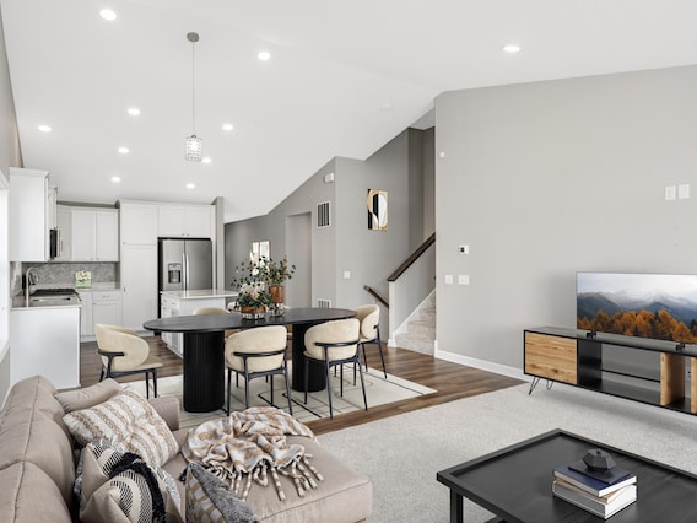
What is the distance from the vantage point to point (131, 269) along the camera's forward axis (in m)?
7.72

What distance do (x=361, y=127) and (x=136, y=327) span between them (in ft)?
16.7

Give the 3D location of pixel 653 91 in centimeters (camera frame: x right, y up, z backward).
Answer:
(276, 154, -412)

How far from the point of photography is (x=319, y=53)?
451 centimetres

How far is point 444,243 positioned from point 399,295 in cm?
142

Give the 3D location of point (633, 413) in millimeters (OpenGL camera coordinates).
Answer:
(2523, -1341, -4026)

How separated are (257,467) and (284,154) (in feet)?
18.9

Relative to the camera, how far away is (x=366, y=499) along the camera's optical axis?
6.07ft

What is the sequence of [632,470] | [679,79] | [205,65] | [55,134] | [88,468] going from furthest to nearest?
1. [55,134]
2. [205,65]
3. [679,79]
4. [632,470]
5. [88,468]

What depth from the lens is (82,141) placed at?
5926mm

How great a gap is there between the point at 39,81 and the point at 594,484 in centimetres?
577

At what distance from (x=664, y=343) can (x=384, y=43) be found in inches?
140

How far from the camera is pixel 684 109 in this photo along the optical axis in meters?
3.94

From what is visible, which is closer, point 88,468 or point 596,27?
point 88,468

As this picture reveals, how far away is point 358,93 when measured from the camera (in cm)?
572

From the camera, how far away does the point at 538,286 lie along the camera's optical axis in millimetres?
4962

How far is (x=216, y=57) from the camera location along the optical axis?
458 cm

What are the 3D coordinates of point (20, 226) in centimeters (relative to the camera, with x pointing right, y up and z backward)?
(-333, 36, -447)

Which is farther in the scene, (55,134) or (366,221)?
(366,221)

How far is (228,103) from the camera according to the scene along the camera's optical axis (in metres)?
5.51

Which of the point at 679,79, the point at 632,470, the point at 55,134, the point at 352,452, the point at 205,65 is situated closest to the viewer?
the point at 632,470

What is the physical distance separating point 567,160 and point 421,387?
2822 mm

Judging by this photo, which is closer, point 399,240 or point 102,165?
point 102,165
